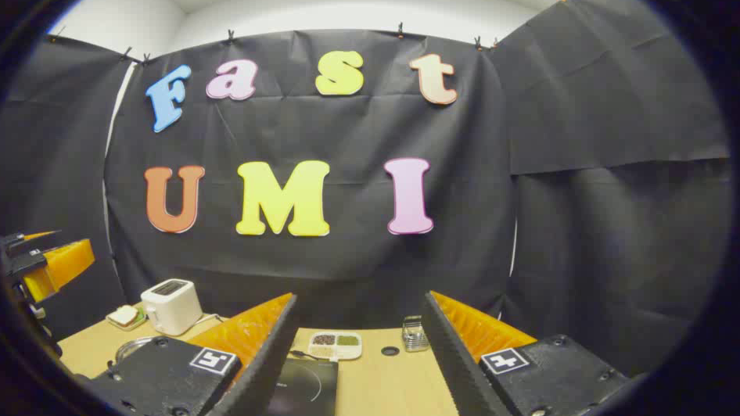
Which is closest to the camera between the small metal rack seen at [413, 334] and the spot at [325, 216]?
the small metal rack seen at [413, 334]

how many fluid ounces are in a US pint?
A US pint is 16 US fluid ounces.

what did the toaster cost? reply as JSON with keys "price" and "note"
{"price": null, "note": "can't tell the price from a photo"}

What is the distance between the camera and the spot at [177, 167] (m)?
0.83 m

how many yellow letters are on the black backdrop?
There are two yellow letters on the backdrop.

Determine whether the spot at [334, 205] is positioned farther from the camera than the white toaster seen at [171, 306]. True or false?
true

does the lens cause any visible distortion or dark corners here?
Yes, it's a wide fisheye-style view with curved edges and dark corners.

